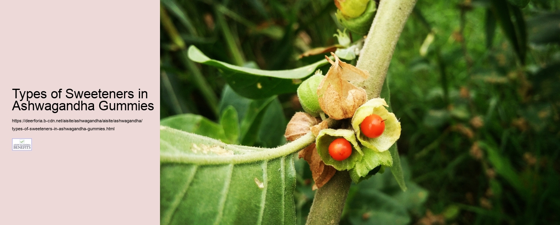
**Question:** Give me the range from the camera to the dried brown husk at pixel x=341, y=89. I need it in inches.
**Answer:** Around 4.7 in.

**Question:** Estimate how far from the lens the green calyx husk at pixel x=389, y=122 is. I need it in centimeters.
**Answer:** Around 11.9 cm.

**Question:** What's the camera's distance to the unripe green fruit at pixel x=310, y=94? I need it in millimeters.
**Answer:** Around 123 mm.

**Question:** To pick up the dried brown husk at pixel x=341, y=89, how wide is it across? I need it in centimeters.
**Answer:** Around 1.2 cm.

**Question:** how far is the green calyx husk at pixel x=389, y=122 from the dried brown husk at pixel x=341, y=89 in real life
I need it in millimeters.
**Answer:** Around 14 mm.

